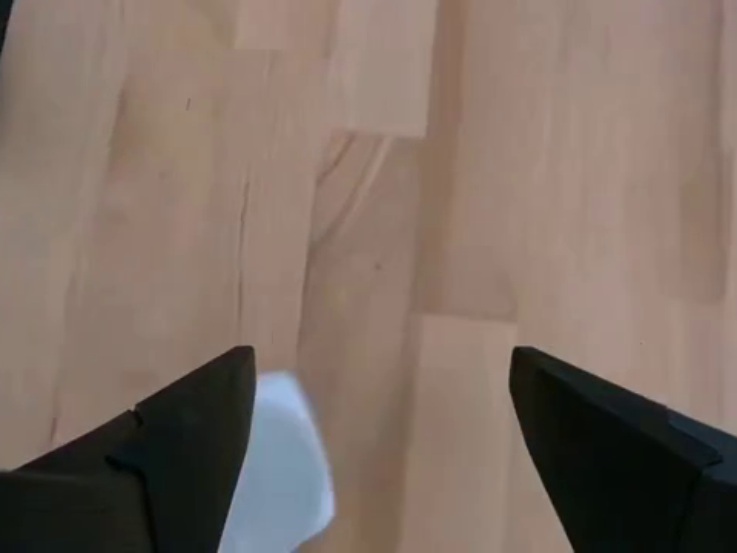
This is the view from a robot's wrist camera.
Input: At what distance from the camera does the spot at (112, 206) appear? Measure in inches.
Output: Its depth is about 8 in.
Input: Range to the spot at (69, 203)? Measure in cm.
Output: 20 cm from the camera.
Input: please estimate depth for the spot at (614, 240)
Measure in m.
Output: The spot at (614, 240) sits about 0.22 m away.
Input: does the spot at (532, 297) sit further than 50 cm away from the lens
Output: nope
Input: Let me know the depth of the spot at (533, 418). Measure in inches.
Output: Approximately 4 in.
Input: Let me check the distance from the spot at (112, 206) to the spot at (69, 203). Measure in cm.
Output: Roughly 2 cm.
